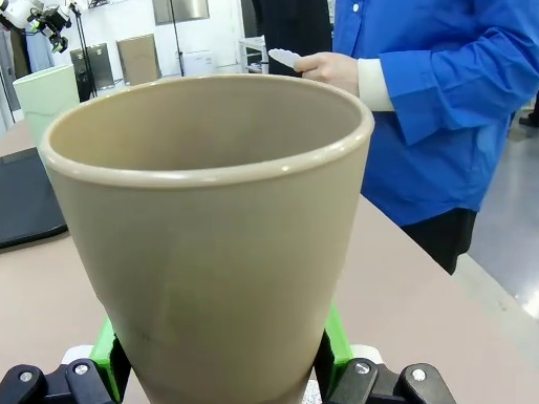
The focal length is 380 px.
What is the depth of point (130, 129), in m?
0.12
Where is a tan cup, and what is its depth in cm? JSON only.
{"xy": [208, 190], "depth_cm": 5.9}
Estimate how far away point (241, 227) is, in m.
0.06
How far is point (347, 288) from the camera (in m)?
0.28
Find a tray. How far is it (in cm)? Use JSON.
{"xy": [5, 208], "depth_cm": 47.5}
